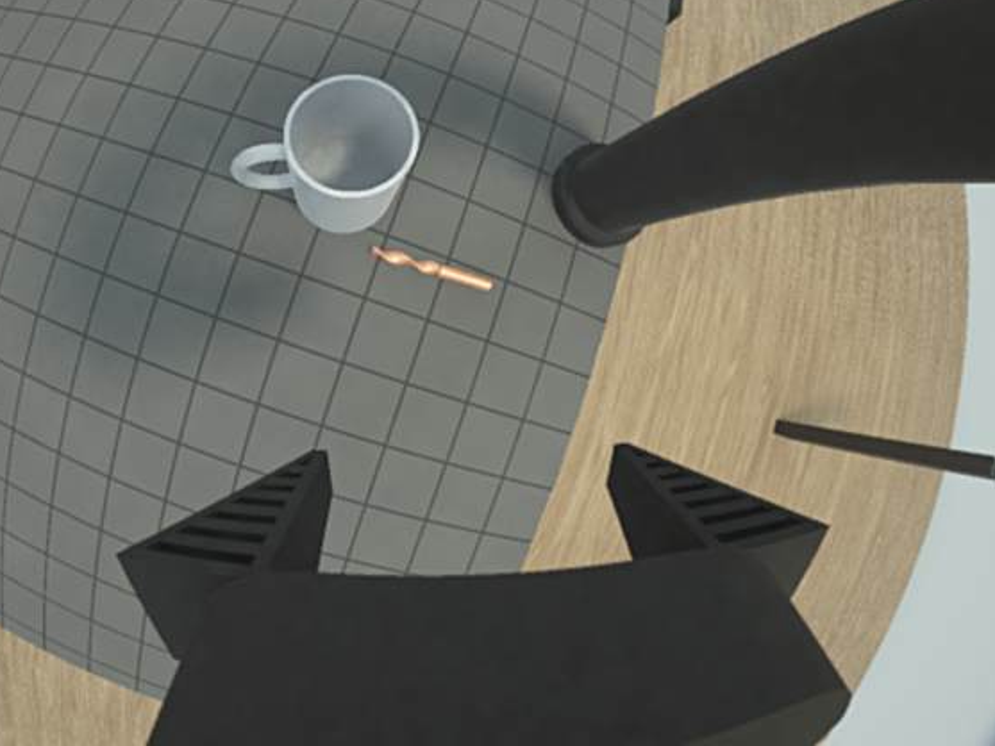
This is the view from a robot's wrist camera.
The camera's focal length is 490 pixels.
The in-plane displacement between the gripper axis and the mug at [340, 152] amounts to 0.078 meters to the left and 0.087 meters up.
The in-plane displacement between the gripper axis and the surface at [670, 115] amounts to 0.130 meters to the right and 0.113 meters up.
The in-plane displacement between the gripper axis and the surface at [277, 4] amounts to 0.140 meters to the left and 0.224 meters up.
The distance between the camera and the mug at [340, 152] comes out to 0.347 meters.
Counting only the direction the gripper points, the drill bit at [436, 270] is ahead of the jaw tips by 0.249 meters.
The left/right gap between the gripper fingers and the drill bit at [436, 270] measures 0.006 meters to the left.
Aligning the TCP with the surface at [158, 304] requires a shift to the left.
